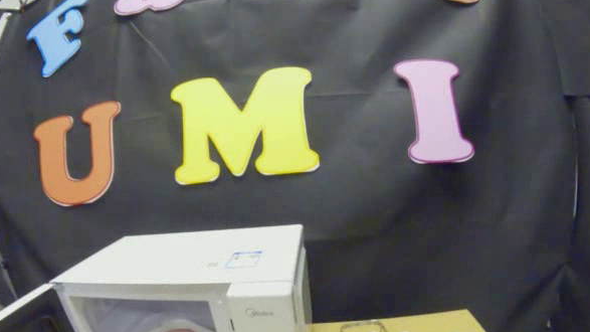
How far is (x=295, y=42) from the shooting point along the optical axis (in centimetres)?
80.4

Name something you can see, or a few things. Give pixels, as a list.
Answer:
- microwave oven (199, 309)

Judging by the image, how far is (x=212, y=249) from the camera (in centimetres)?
54.4

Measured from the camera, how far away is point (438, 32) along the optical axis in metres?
0.766

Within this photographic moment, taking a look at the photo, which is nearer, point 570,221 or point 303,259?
point 303,259

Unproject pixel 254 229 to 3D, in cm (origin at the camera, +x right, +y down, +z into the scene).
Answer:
(-8.6, 15.2, 66.9)

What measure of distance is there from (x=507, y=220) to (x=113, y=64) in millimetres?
1175

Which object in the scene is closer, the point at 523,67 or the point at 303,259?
the point at 303,259

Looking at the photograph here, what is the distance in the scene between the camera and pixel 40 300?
35.3 centimetres

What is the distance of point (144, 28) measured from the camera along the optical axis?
2.567 ft

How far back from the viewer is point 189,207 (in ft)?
2.601

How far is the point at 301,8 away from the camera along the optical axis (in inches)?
31.60

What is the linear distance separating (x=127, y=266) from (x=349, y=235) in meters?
0.514

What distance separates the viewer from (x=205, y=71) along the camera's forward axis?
814 mm

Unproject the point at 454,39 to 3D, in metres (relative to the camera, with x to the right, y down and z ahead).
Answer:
(0.418, -0.424, 0.753)

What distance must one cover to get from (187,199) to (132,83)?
0.402 meters

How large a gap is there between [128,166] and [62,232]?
1.136ft
